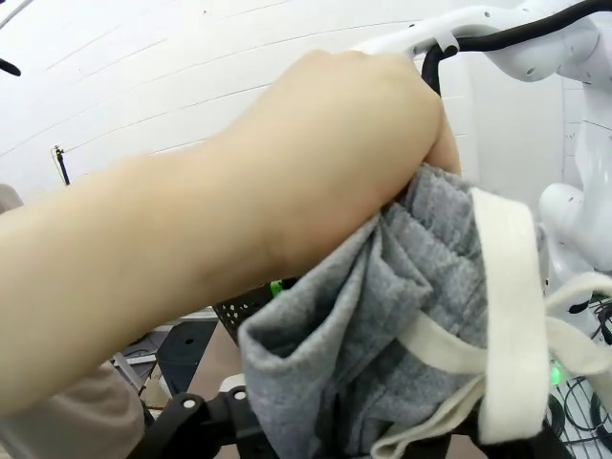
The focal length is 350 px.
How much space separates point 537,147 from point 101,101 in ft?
7.803

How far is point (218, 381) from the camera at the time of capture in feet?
2.108

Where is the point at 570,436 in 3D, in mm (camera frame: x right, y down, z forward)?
(525, 402, 448)

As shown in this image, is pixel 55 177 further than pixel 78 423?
Yes

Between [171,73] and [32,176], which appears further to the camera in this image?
[32,176]

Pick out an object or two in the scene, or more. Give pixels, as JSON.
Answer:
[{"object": "white drawstring", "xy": [496, 306]}]

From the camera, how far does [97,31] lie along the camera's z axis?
145.7 cm

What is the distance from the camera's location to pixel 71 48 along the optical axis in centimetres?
149.6

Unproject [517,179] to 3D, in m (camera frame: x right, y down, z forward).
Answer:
(1.094, -0.281, 1.539)

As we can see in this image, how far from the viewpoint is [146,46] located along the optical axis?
1.503m

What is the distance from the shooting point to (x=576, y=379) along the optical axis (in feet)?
1.832

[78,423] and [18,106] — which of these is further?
[18,106]

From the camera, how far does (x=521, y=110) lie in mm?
1388

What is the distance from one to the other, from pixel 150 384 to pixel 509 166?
83.44 inches

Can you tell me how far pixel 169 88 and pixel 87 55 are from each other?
0.620 m

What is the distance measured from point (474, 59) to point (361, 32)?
1.794ft

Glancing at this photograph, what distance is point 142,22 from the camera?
1445mm

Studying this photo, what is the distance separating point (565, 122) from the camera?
1365mm
